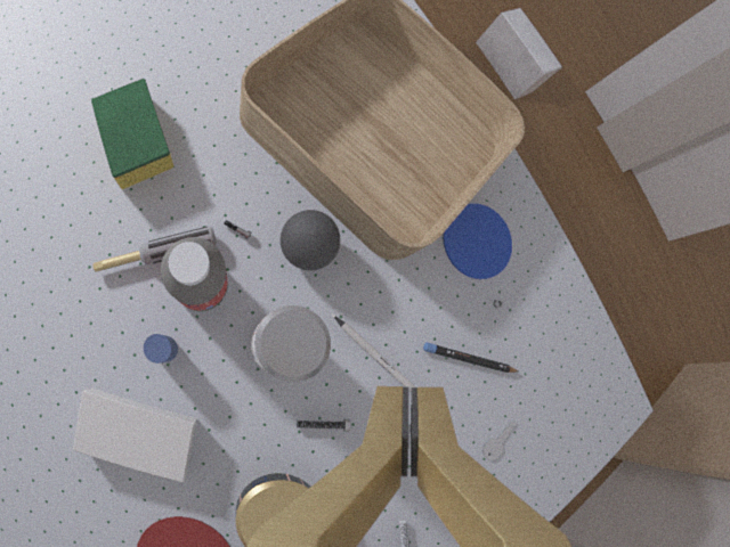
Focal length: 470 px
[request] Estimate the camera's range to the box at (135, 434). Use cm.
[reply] 36.7
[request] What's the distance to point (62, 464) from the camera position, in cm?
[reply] 36.8
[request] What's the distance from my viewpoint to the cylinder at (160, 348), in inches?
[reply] 14.7
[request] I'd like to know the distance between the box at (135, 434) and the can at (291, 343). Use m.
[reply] 0.186
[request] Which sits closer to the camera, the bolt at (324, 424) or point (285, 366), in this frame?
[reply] point (285, 366)
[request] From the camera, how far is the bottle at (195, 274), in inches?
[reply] 12.9
